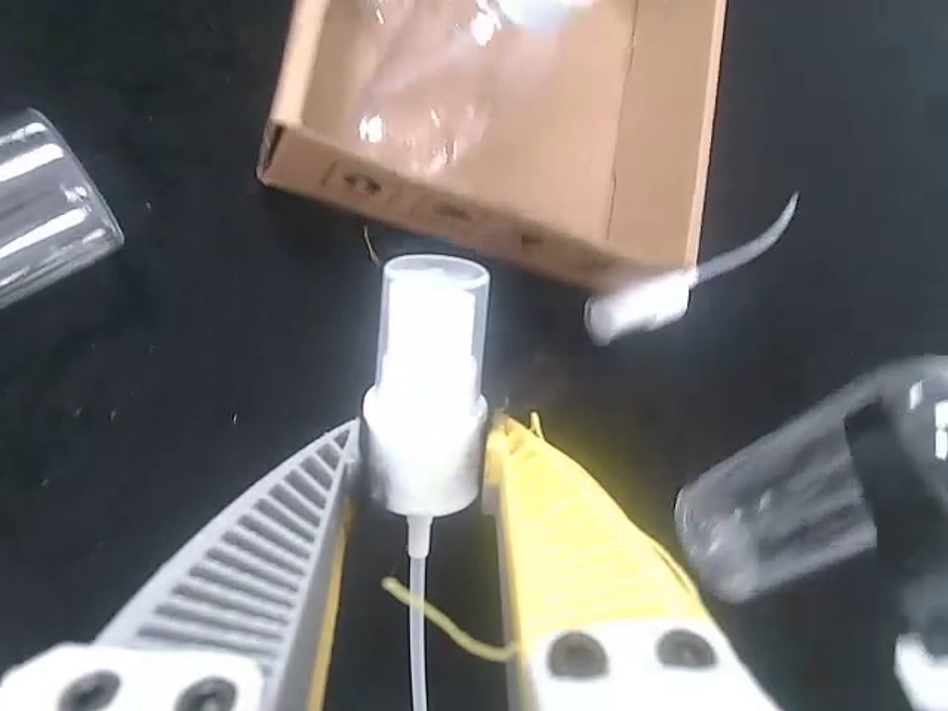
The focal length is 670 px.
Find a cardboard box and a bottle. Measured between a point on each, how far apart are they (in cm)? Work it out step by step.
Cardboard box: at (581, 188), depth ≈ 30.1 cm
Bottle: at (465, 58), depth ≈ 28.5 cm
Difference across the image ≈ 7.3 cm
Depth difference = 30.1 − 28.5 = 1.6 cm
Distance = √(difference across the image² + depth difference²) = √(7.3² + 1.6²) = 7.5 cm
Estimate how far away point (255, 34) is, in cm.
25.2
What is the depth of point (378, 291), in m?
0.26
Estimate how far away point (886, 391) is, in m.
0.19
